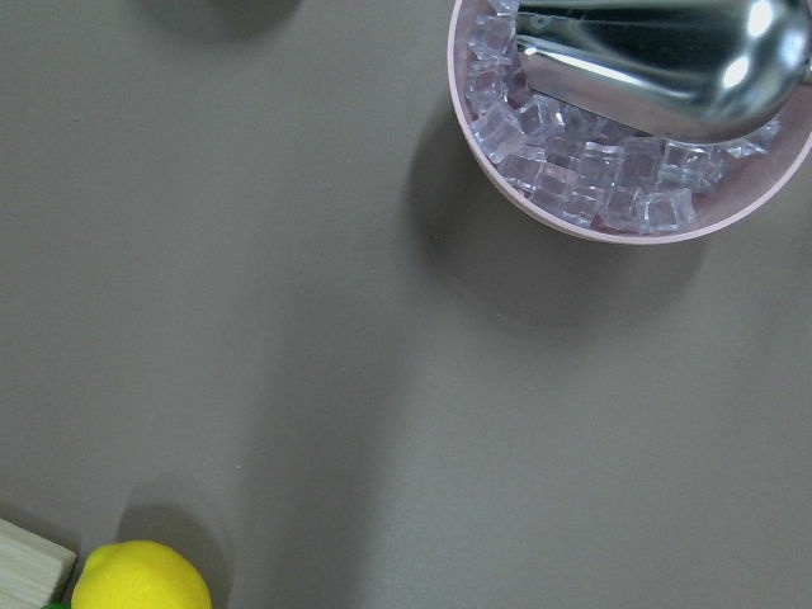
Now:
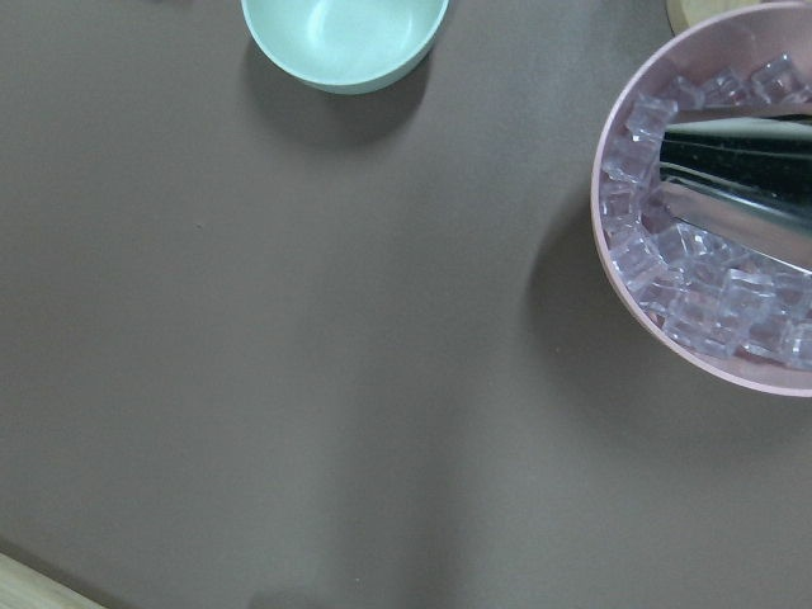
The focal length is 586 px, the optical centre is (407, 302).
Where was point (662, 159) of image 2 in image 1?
[517, 32]
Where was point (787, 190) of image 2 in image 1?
[626, 52]
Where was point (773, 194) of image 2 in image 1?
[614, 56]
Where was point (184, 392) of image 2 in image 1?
[64, 293]
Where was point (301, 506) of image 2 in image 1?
[187, 401]
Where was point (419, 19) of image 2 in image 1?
out of view
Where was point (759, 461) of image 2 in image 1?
[626, 336]
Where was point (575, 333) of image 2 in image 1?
[454, 221]
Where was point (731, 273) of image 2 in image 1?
[587, 145]
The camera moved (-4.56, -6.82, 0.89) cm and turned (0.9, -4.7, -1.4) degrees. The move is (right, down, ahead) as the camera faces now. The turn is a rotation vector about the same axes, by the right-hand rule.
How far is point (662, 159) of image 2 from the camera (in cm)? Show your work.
Same point in image 1: (517, 32)
Lens distortion: small
With the camera's turn undone = (517, 32) rotated by (-0.9, 4.7, 1.4) degrees = (573, 41)
Shift in y = 41 − 159 = -118 px
Pixels from centre = 41 − 302 = -261 px
Depth = (focal length × move down − pixels from centre × move ahead) / shift = (586 × (-6.82) − (-261) × 0.89) / (-118) = (-3996.52 − (-232.29)) / (-118) = -3764.23 / (-118) = 31.9 cm
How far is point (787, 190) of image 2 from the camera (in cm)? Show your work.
Same point in image 1: (626, 52)
Lens distortion: small
With the camera's turn undone = (626, 52) rotated by (-0.9, 4.7, 1.4) degrees = (687, 60)
Shift in y = 60 − 190 = -130 px
Pixels from centre = 60 − 302 = -242 px
Depth = (focal length × move down − pixels from centre × move ahead) / shift = (586 × (-6.82) − (-242) × 0.89) / (-130) = (-3996.52 − (-215.38)) / (-130) = -3781.14 / (-130) = 29.1 cm
